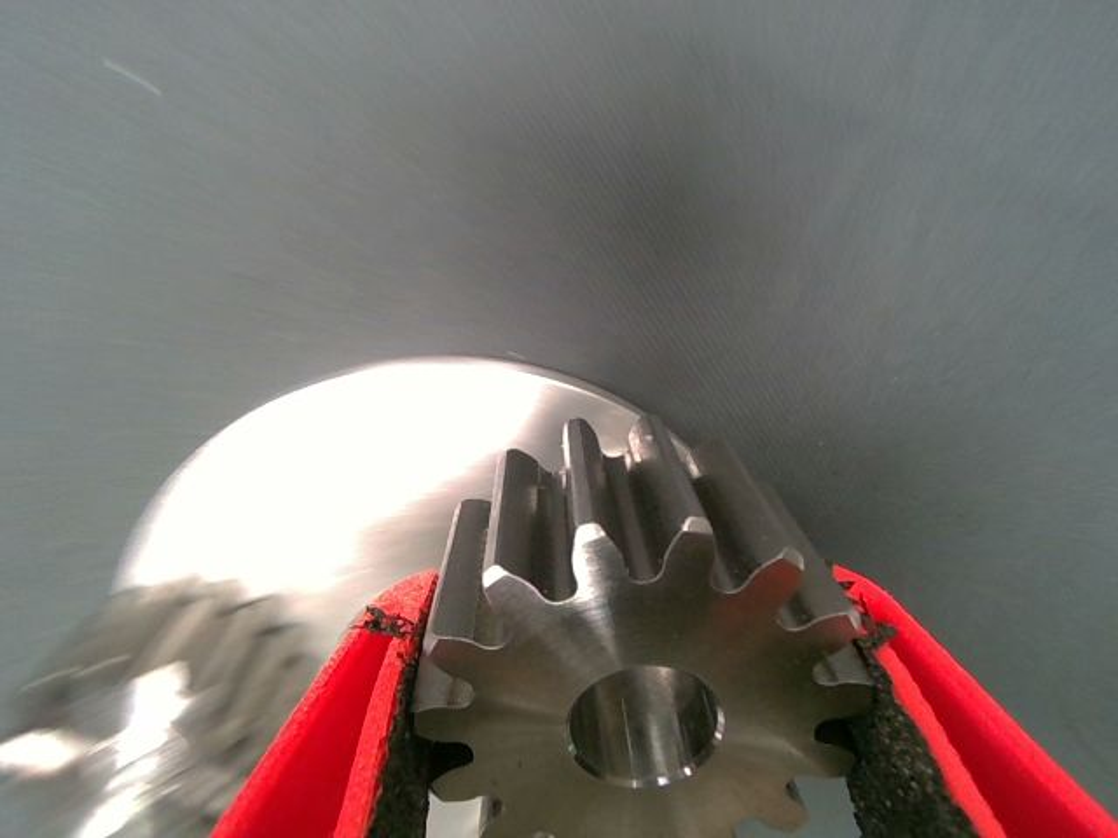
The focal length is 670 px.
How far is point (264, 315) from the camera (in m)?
0.120
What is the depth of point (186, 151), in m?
0.111
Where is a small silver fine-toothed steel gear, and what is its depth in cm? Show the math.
Location: (638, 662)
Edge pixels: (428, 627), (860, 627)
Size in the image = 860 - 428 = 432 px
Real size ~ 4.5 cm
Depth = focal length * real size / size in the image = 670 * 4.5 / 432 = 7.0 cm
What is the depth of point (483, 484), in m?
0.128
